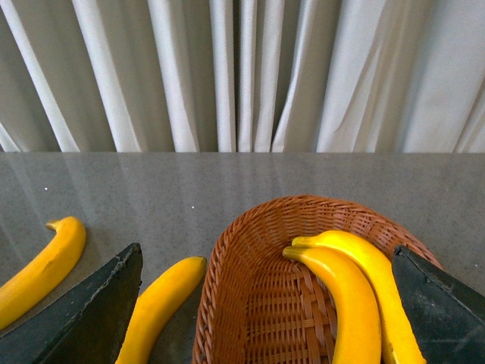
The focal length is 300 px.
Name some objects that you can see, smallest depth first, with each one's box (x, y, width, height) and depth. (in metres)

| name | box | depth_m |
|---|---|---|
| yellow banana | [283, 246, 98, 118] | 0.255 |
| yellow banana | [116, 256, 90, 108] | 0.308 |
| brown wicker basket | [192, 195, 248, 169] | 0.330 |
| yellow banana | [0, 217, 86, 112] | 0.353 |
| white curtain | [0, 0, 485, 152] | 0.547 |

